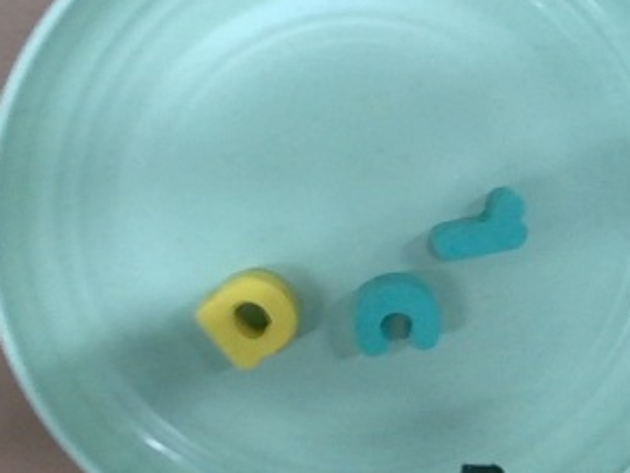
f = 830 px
camera depth of the surface at (x=3, y=197): 21.2 centimetres
estimated depth of the green plate at pixel (x=118, y=35): 21.1 centimetres
